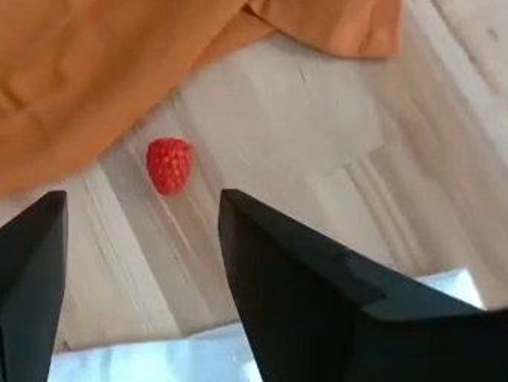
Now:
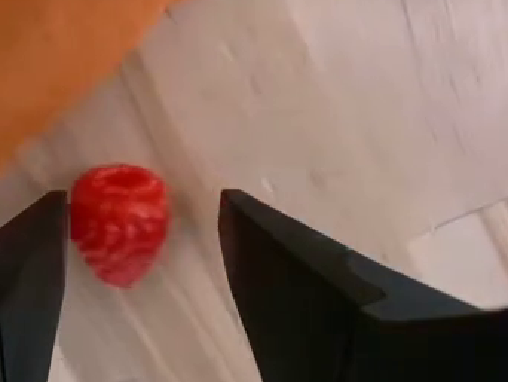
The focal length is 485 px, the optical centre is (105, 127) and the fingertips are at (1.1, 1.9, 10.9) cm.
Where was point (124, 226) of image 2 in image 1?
[170, 165]
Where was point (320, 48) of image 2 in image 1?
[262, 89]
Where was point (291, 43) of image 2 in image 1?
[249, 87]
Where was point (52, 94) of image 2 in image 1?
[141, 105]
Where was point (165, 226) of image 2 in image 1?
[189, 168]
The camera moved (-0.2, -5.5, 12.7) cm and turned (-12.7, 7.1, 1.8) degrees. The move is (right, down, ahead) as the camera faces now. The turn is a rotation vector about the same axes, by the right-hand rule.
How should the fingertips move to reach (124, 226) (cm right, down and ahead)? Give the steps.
In image 1: (170, 165)
Lens distortion: small
Corrected for the turn = (170, 165) rotated by (12.7, -7.1, -1.8) degrees = (109, 56)
Parallax in y = 56 - 226 = -170 px
Pixels from centre = 56 - 127 = -71 px
Depth = (focal length × move down - pixels from centre × move ahead) / parallax = (485 × (-5.5) - (-71) × 12.7) / (-170) = (-2667.5 - (-901.7)) / (-170) = -1765.8 / (-170) = 10.4 cm
Right of the camera = (x - centre x) × depth / focal length = (124 - 105) × 10.4 / 485 = 0.4 cm
Down from the camera = (y - centre y) × depth / focal length = (226 - 127) × 10.4 / 485 = 2.1 cm
Offset = (right, down, depth) - fingertips = (0.4, 2.1, 10.4) - (1.1, 1.9, 10.9) = (-0.7, 0.2, -0.5) cm
Between the fingers? yes
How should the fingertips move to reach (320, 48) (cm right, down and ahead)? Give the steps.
In image 1: (262, 89)
Lens distortion: small
Corrected for the turn = (262, 89) rotated by (12.7, -7.1, -1.8) degrees = (200, -24)
Parallax in x = 200 - 320 = -120 px
Pixels from centre = 200 - 105 = 95 px
Depth = (focal length × move right - pixels from centre × move ahead) / parallax = (485 × (-0.2) - 95 × 12.7) / (-120) = (-97 - 1206.5) / (-120) = -1303.5 / (-120) = 10.9 cm
Right of the camera = (x - centre x) × depth / focal length = (320 - 105) × 10.9 / 485 = 4.8 cm
Down from the camera = (y - centre y) × depth / focal length = (48 - 127) × 10.9 / 485 = -1.8 cm
Offset = (right, down, depth) - fingertips = (4.8, -1.8, 10.9) - (1.1, 1.9, 10.9) = (3.7, -3.7, 0.0) cm
Between the fingers? no
